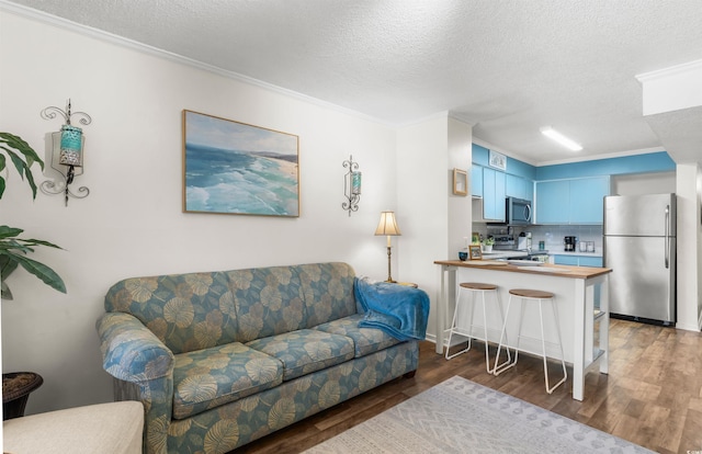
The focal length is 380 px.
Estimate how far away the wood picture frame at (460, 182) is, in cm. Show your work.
Edges: (460, 169), (460, 196)
True span ~ 29.5 cm
Apparent span = 196 - 169 = 27 px
Depth = focal length * true span / apparent span = 380 * 29.5 / 27 = 415.2 cm
